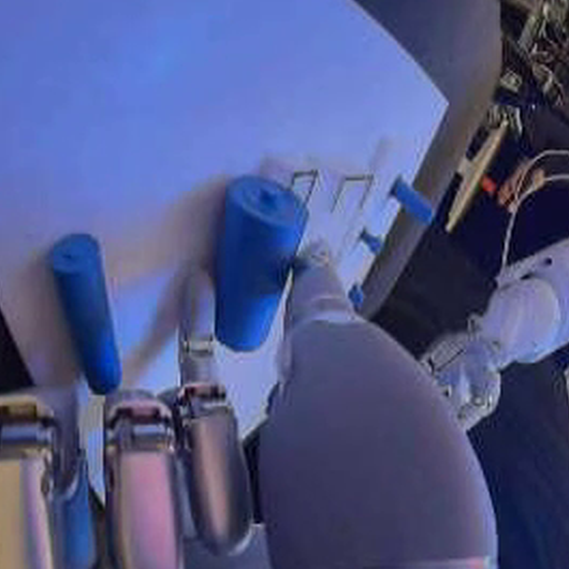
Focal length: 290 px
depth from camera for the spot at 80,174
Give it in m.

Looks like 0.068 metres.

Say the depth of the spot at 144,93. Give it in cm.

7.3 centimetres or so.

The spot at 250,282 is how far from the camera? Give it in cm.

Its depth is about 12.0 centimetres.

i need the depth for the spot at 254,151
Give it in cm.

Depth: 12.0 centimetres.

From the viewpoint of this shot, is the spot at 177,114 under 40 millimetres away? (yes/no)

no

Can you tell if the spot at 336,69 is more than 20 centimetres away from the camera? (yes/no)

no

